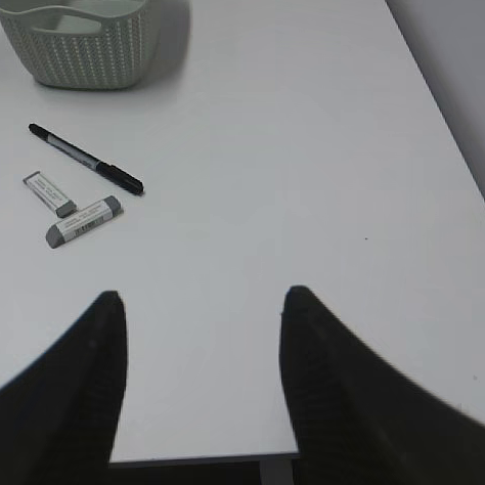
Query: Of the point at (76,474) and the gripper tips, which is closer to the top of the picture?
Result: The gripper tips are closer to the top edge than the point at (76,474).
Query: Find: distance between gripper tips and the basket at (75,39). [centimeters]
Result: From the end effector fingertips to the basket at (75,39) it is 41.3 cm.
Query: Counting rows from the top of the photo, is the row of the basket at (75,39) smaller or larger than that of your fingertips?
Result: The row number is smaller for the basket at (75,39).
